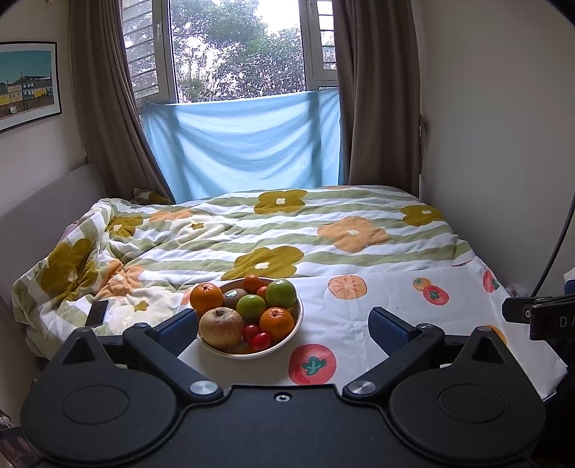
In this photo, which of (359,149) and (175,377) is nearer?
(175,377)

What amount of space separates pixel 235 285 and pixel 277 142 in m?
1.323

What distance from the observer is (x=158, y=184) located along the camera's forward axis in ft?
5.372

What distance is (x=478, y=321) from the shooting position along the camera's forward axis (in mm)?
406

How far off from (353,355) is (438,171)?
1.318m

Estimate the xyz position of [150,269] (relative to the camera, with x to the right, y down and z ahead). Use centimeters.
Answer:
(-52.9, 7.9, 98.2)

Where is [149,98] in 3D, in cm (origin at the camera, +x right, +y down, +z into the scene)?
(-87.4, -98.5, 139.5)

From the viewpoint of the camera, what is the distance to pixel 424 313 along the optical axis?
0.450 meters

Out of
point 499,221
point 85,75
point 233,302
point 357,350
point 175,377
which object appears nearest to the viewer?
point 175,377

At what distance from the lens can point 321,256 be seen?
3.065ft

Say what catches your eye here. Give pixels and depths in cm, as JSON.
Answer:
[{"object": "kiwi", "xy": [234, 297], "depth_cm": 47.7}, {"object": "fruit-print cloth", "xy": [359, 307], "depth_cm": 48.7}, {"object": "cream bowl", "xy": [299, 316], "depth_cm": 43.9}, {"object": "dark phone", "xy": [97, 313], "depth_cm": 75.0}, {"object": "brownish apple", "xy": [220, 327], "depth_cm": 38.8}, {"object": "flowered quilt", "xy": [270, 230], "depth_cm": 113.7}]

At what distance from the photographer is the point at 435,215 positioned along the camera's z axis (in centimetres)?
110.3

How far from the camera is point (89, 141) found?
1327mm

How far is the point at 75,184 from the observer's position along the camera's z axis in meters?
1.165

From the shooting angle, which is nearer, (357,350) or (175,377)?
(175,377)

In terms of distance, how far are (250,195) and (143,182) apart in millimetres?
818

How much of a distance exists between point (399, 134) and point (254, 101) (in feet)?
3.002

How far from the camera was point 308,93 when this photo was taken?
1.459 m
